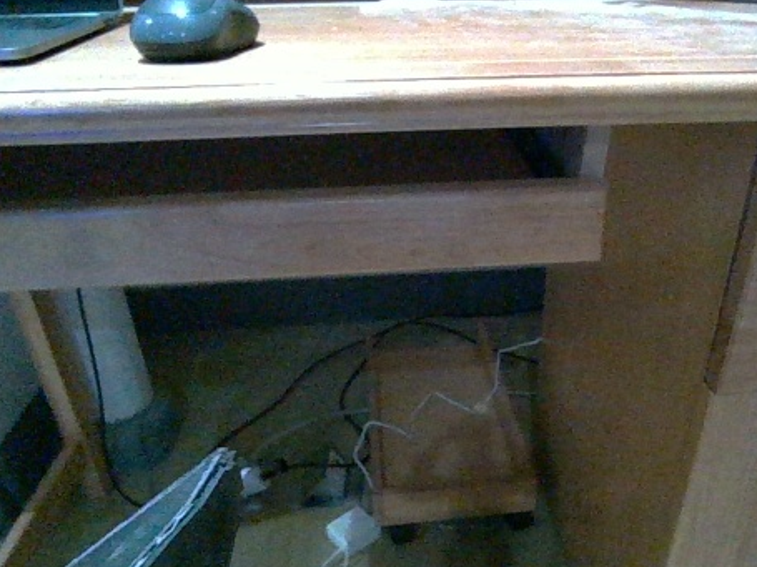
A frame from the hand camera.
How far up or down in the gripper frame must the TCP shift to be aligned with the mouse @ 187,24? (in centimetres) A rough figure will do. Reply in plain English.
The up/down offset of the mouse @ 187,24 from the tool axis, in the tool frame, is 3 centimetres up.
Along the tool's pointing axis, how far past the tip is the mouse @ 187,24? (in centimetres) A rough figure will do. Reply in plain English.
The approach depth from the fingertips to the mouse @ 187,24 is about 34 centimetres.
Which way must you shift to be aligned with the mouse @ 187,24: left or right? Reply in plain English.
To reach the mouse @ 187,24, the hand has to go left.
